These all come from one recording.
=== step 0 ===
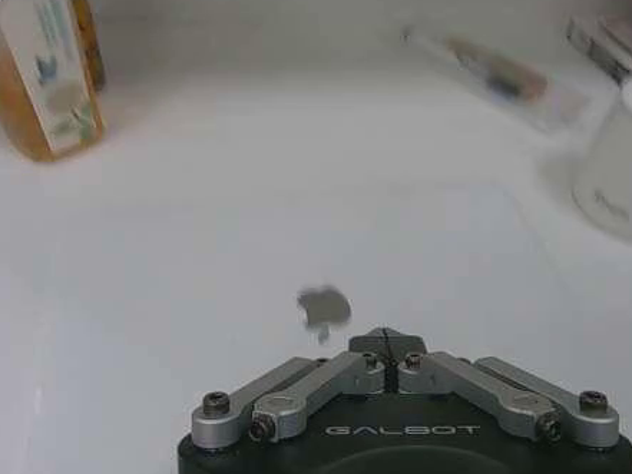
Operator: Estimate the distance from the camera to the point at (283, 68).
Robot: 508 mm.
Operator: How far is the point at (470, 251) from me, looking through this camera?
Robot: 351 mm.
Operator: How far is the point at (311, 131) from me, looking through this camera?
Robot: 442 mm.
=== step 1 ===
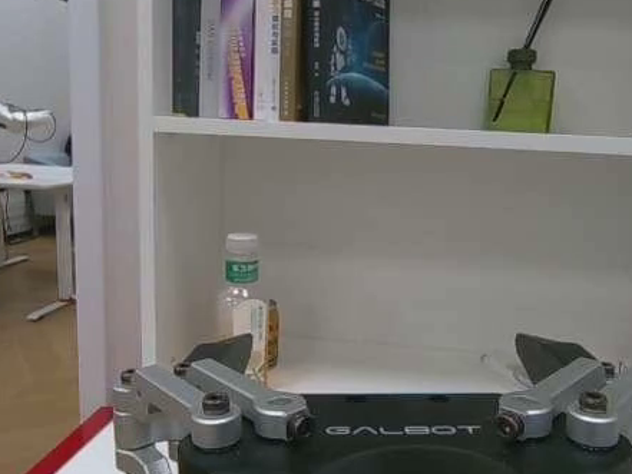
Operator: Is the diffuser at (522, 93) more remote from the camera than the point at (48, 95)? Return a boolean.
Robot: False
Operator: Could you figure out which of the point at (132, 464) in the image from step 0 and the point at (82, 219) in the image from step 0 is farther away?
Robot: The point at (82, 219) in the image from step 0.
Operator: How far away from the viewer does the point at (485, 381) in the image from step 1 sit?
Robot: 757 mm.
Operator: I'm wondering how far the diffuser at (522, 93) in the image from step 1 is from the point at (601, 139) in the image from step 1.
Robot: 206 mm.
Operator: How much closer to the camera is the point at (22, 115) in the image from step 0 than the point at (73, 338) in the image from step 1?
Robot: 2449 mm.
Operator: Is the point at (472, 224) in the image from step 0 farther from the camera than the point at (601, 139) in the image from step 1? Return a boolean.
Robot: False
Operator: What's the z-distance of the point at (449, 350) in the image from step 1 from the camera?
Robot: 857 mm.
